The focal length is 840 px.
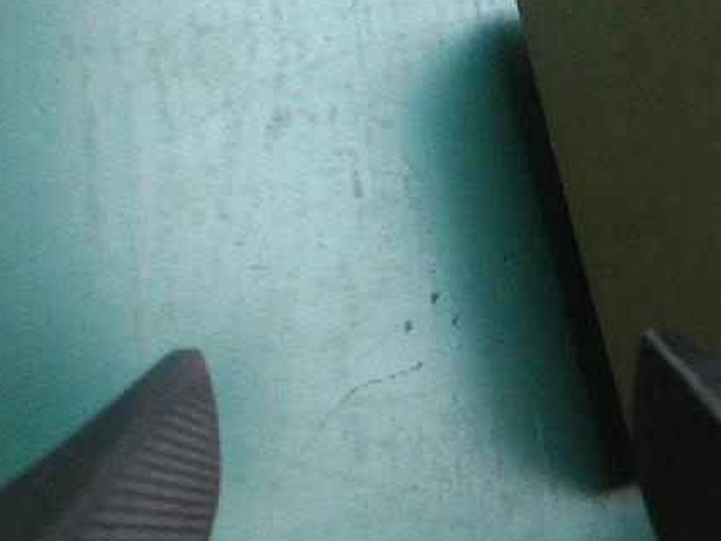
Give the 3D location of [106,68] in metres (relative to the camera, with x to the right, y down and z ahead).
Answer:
(-0.072, -0.058, 0.240)

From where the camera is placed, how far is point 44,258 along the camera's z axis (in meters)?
0.233

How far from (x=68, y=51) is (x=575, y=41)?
0.475 ft

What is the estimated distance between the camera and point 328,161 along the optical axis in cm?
25.8

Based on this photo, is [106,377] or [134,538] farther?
[106,377]

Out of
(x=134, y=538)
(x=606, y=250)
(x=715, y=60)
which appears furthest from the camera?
(x=606, y=250)

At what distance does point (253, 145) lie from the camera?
0.252 m

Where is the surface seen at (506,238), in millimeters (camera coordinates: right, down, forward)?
(48, -11, 276)

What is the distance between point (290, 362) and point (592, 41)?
12.8cm

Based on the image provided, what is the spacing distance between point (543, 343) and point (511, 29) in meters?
0.108

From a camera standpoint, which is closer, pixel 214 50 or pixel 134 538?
pixel 134 538

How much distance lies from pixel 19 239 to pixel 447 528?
0.149m

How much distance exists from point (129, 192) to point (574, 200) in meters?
0.132

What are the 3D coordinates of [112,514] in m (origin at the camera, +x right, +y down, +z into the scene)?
(-0.024, 0.024, 0.088)

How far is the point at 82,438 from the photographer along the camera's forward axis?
0.313 ft

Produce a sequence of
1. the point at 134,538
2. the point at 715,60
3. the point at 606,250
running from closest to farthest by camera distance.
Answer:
the point at 134,538 → the point at 715,60 → the point at 606,250

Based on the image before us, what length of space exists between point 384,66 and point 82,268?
0.359ft

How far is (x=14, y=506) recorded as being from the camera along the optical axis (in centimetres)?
8.3

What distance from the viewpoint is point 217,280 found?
0.809ft

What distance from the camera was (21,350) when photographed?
0.230 meters

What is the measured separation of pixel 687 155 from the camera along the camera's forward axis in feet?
0.691

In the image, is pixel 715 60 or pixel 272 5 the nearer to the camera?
pixel 715 60

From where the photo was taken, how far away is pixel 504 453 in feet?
0.891
